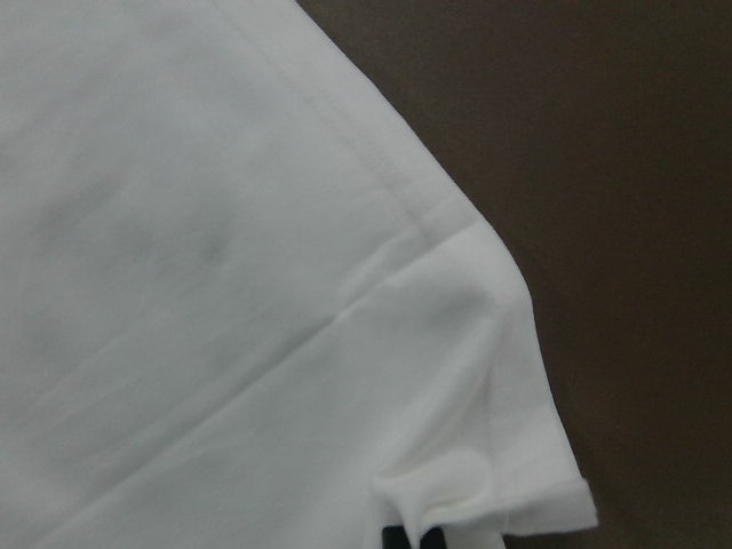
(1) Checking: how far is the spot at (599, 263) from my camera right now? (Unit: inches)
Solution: 7
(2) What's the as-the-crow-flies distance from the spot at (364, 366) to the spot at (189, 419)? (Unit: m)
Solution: 0.06
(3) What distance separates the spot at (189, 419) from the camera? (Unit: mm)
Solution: 182
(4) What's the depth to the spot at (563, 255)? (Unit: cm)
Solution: 18
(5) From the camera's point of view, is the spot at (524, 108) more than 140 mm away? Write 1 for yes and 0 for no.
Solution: 1
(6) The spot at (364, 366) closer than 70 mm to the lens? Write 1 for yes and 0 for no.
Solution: 0
